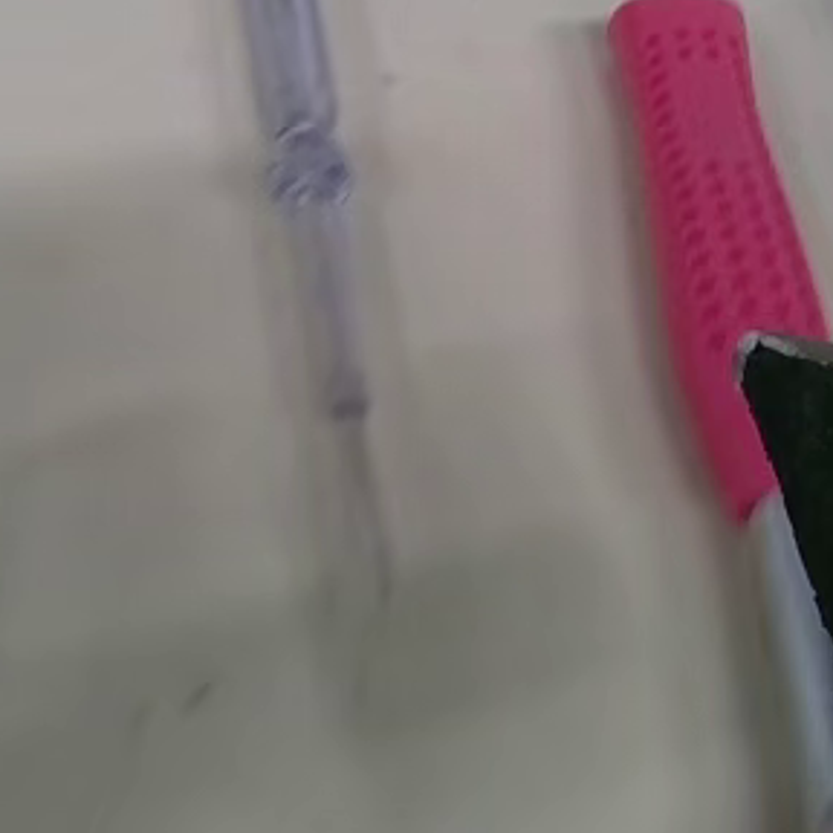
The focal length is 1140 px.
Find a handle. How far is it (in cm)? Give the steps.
Pixel: (730, 258)
Endpoints: (660, 267), (797, 232)
Span in pixels = √((797 - 660)² + (267 - 232)²) = 141 px
Actual span ≈ 2.0 cm
Distance = focal length · actual span / span in pixels = 1140 · 2.0 / 141 = 16.2 cm
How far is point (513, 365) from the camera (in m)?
0.163
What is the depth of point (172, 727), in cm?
12.3
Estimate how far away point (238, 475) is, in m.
0.146
